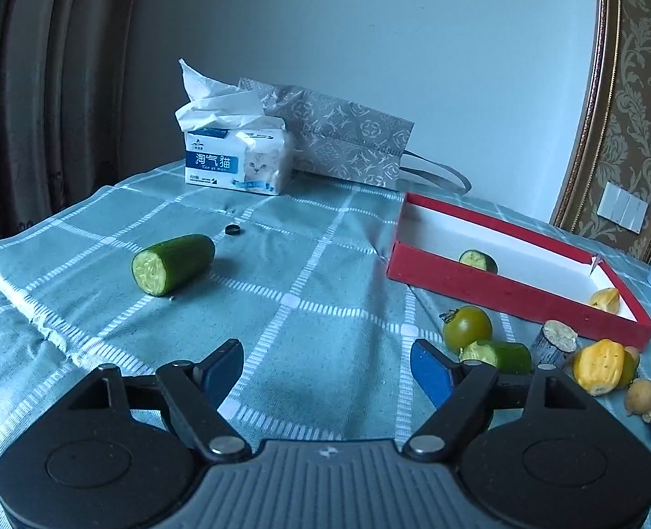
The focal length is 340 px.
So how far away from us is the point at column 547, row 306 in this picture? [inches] 10.1 in
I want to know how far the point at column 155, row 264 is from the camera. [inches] 8.2 in
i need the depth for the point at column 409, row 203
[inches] 17.3 in
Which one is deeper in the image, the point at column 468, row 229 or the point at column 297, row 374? The point at column 468, row 229
